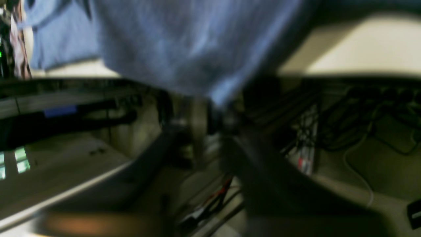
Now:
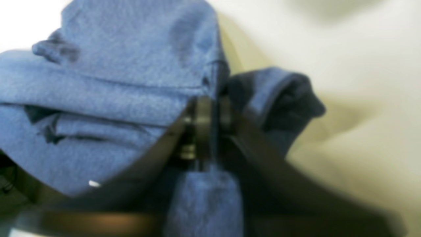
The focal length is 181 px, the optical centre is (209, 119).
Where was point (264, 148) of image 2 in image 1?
on the gripper
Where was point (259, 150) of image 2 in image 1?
on the gripper
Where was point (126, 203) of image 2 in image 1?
on the gripper
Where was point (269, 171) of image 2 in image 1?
on the gripper
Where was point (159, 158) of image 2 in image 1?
on the gripper
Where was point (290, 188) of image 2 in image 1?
on the gripper
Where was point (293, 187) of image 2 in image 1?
on the gripper
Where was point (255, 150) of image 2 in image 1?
on the gripper
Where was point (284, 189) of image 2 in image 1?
on the gripper
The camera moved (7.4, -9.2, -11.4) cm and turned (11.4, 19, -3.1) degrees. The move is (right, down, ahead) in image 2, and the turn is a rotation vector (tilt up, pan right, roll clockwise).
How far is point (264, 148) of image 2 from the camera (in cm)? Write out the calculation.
Same point in image 1: it moves with the camera, so can't triangulate
Depth ~ 7.3 cm
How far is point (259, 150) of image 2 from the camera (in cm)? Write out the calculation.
Same point in image 1: it moves with the camera, so can't triangulate
Depth ~ 7.1 cm
